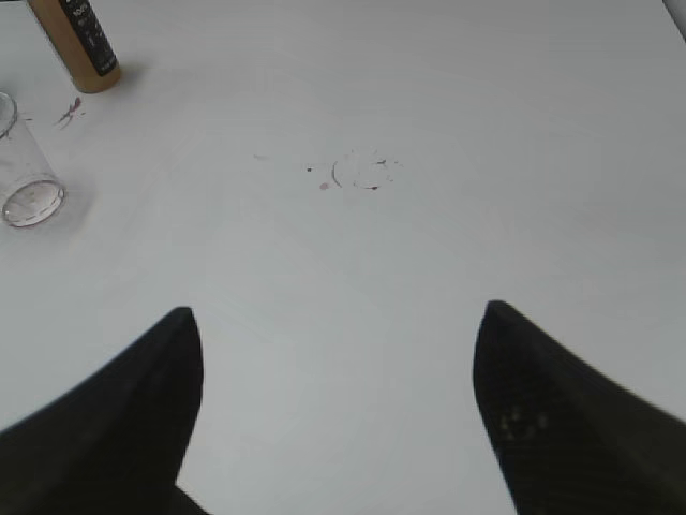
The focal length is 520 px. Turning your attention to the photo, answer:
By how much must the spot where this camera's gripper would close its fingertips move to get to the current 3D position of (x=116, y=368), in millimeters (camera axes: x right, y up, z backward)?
(-38, 3, 32)

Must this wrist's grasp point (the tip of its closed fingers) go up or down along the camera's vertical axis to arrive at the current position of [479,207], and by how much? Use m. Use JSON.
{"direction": "up", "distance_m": 0.049}

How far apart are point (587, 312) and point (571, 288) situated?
0.065 ft

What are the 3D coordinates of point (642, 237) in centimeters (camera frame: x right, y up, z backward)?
(21.2, 0.0, -37.9)

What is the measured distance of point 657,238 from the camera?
14.84 inches

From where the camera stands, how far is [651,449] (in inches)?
2.65

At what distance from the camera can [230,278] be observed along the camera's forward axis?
15.54 inches

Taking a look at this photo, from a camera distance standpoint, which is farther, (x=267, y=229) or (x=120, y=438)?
(x=267, y=229)

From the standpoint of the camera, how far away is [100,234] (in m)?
0.432

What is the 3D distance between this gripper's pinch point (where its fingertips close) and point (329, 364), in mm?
234

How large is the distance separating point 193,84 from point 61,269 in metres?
0.226

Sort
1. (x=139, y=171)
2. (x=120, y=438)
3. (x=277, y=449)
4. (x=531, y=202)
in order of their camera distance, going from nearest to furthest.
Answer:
(x=120, y=438), (x=277, y=449), (x=531, y=202), (x=139, y=171)

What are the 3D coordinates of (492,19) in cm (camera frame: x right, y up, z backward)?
(15.1, 22.4, -54.5)

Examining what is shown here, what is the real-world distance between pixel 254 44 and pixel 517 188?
0.320 meters

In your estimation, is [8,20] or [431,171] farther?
[8,20]

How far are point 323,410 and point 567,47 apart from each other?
408 mm

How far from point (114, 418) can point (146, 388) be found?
0.012 metres

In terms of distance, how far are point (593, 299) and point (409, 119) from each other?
0.218 meters

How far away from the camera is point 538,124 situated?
45.3 centimetres

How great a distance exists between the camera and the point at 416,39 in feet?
1.771

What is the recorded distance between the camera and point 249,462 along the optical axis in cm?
31.8

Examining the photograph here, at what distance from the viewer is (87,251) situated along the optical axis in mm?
423

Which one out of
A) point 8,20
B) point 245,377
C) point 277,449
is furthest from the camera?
point 8,20

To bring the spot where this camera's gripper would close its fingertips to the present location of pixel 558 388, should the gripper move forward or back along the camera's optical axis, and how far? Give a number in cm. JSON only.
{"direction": "back", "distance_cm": 3.6}

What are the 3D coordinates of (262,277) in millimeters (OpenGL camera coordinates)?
(-62, -29, -392)

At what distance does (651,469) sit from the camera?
63 mm

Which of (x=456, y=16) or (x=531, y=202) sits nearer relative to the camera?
(x=531, y=202)
